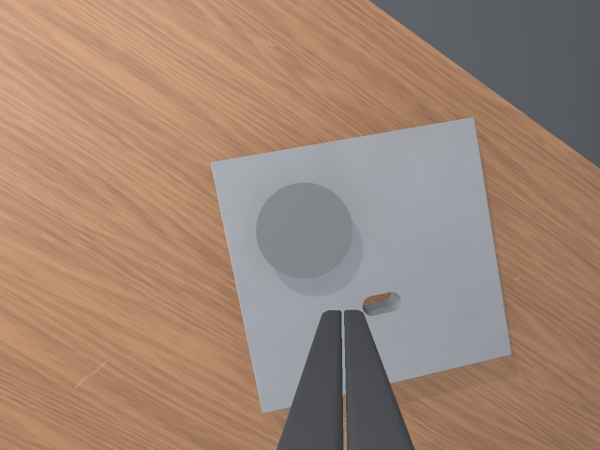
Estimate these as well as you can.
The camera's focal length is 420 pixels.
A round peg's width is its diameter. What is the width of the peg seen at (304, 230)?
1.8 in
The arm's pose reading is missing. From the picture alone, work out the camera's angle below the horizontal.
87 degrees
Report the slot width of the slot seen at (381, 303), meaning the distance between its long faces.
0.4 in
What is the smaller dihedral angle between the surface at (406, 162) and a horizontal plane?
0 degrees
